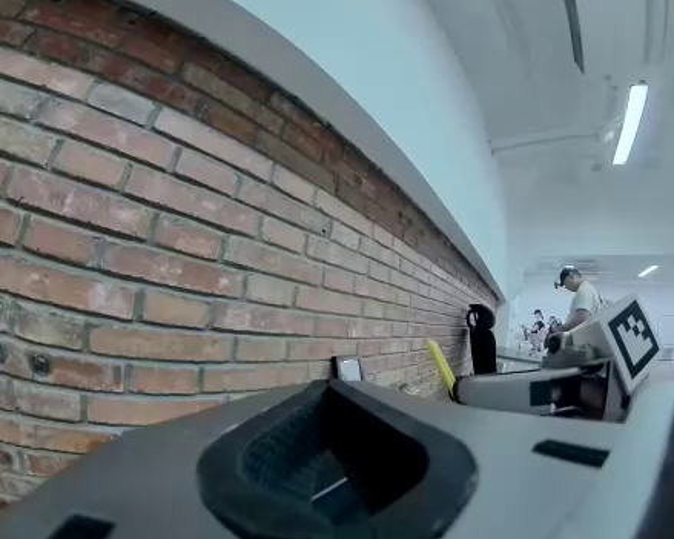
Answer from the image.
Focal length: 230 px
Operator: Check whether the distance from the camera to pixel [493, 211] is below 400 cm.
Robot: yes
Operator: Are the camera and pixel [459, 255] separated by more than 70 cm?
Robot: yes
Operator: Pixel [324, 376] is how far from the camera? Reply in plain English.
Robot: Roughly 55.4 cm from the viewpoint.
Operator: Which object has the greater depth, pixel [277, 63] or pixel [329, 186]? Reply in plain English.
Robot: Pixel [329, 186] sits farther back.
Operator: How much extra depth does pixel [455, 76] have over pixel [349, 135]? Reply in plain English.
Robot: The gap is 65.9 cm.
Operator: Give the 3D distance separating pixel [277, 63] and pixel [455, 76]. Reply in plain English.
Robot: ~154.8 cm
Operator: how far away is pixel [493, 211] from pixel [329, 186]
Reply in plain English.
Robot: Somewhere around 186.1 cm.
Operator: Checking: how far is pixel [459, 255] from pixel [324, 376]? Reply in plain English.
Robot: Somewhere around 121.7 cm.
